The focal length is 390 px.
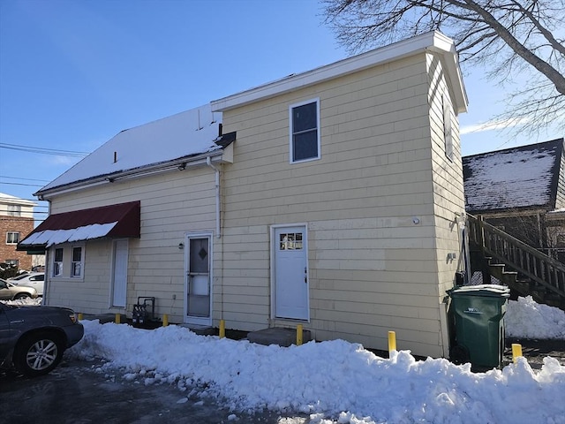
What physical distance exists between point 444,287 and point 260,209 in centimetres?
432

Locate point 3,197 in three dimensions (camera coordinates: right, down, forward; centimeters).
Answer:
(-3026, -158, 4225)

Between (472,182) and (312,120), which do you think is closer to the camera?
(312,120)

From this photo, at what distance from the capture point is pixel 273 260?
29.5 feet

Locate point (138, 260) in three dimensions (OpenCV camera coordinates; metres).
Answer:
(-4.32, 1.44, 11.62)

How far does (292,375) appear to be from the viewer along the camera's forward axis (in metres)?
5.74

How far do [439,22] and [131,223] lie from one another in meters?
12.9

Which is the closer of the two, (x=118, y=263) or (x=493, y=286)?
(x=493, y=286)

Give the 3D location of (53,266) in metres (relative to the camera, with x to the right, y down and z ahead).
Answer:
(-8.58, 2.03, 14.57)

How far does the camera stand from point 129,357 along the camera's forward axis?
7.59 metres

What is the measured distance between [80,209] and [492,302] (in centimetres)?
1281

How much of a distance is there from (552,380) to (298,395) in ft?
10.2

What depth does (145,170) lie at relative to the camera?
37.3 ft

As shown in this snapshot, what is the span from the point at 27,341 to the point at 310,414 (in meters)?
5.16

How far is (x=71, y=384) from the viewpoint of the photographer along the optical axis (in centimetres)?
632

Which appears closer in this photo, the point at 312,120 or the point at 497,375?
the point at 497,375

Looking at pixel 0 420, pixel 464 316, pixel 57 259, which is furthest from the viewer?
pixel 57 259

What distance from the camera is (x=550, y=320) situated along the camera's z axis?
9.09 metres

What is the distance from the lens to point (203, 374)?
636 cm

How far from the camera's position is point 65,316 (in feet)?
24.5

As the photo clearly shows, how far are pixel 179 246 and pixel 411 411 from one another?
24.9 ft

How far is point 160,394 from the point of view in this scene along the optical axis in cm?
580

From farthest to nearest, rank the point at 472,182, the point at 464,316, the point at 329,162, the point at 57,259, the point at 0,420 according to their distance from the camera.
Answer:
the point at 472,182 > the point at 57,259 > the point at 329,162 > the point at 464,316 > the point at 0,420
